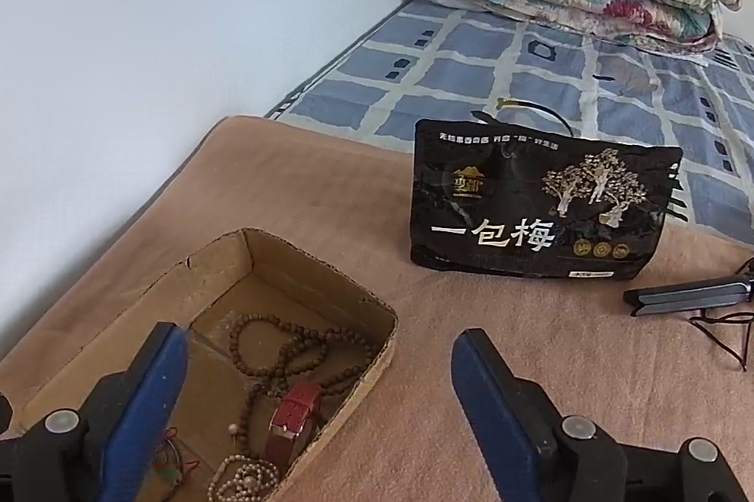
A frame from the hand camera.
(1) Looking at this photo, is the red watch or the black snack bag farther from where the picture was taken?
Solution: Looks like the black snack bag.
